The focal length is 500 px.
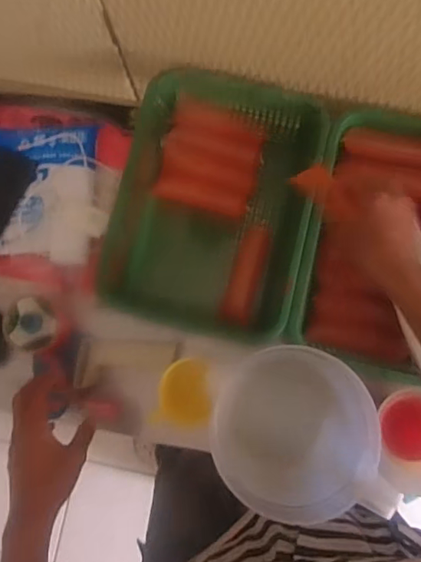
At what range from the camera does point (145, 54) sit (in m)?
0.745

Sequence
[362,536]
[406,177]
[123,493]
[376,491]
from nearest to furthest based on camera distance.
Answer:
[376,491], [362,536], [406,177], [123,493]

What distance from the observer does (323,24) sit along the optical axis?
56.8 centimetres

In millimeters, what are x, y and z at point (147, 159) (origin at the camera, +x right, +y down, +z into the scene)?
(-93, -184, 750)

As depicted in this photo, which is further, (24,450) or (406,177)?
(406,177)

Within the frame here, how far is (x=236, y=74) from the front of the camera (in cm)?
70.9

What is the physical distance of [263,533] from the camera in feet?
1.862

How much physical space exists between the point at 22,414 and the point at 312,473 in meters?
0.338

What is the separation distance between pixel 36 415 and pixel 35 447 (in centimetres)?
3.5

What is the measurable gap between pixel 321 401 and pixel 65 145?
0.519 meters

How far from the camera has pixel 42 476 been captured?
0.547 meters

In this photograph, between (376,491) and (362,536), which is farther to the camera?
(362,536)

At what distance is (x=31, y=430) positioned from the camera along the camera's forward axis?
56.6 cm

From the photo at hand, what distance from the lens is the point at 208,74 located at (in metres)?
0.709

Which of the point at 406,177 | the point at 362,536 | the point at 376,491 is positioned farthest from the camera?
the point at 406,177

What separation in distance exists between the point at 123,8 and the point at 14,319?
44.9 cm

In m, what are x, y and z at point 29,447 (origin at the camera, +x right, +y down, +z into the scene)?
(-0.193, 0.178, 0.556)

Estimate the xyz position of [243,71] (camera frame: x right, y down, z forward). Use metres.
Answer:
(0.048, -0.299, 0.702)

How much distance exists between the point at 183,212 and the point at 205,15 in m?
0.270

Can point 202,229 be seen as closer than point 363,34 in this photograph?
No

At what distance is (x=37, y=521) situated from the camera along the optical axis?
0.527m

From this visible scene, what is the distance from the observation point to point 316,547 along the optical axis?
52.4cm

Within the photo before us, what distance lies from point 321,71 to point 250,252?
0.264m
